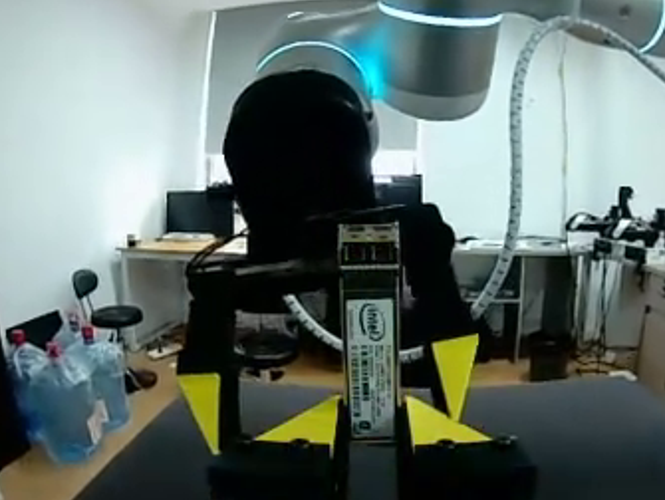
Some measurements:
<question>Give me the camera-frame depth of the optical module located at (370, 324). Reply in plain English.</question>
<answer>The optical module located at (370, 324) appears at a camera distance of 3.9 in.</answer>
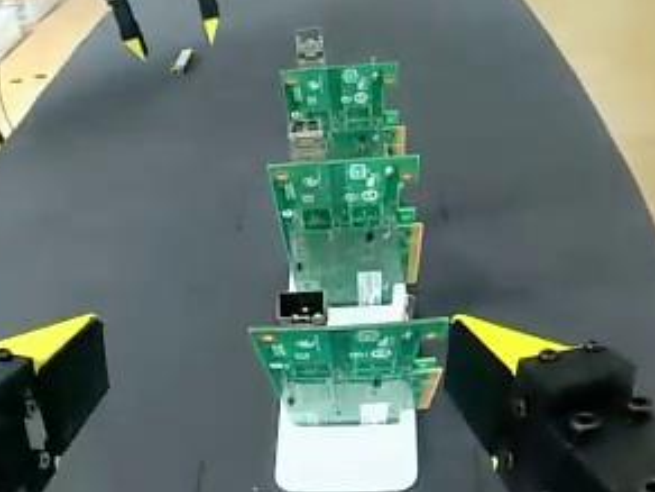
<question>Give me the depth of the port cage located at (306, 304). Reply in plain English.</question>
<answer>The port cage located at (306, 304) appears at a camera distance of 5.9 in.</answer>
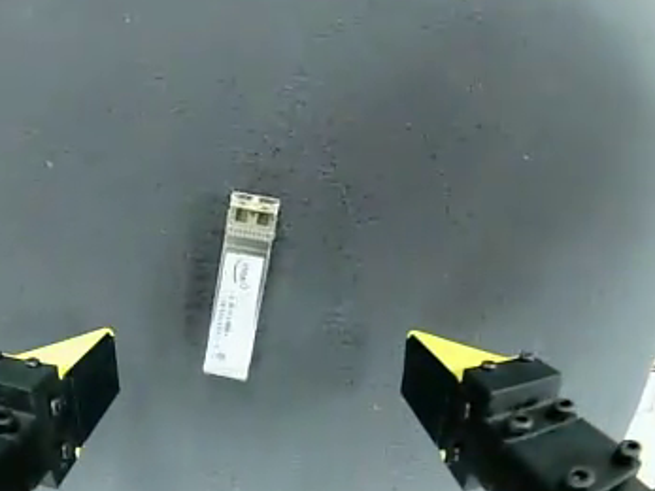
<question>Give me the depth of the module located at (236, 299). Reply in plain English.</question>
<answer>The module located at (236, 299) appears at a camera distance of 4.3 in.</answer>
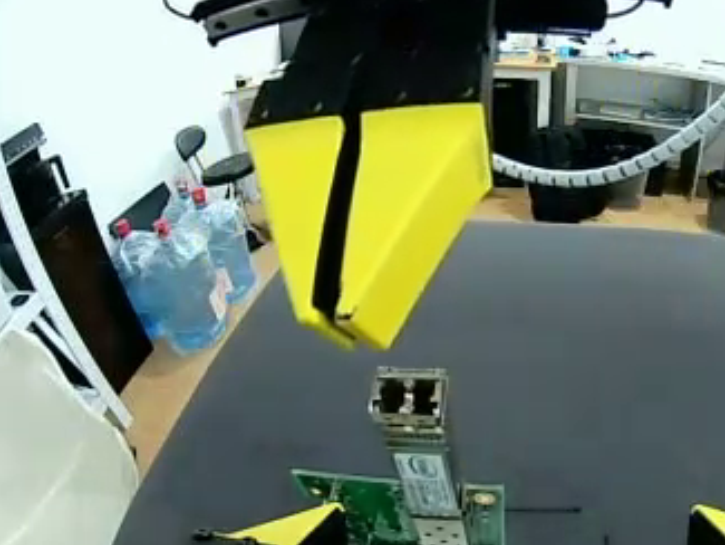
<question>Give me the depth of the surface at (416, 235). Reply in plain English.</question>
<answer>The surface at (416, 235) appears at a camera distance of 3.0 in.</answer>
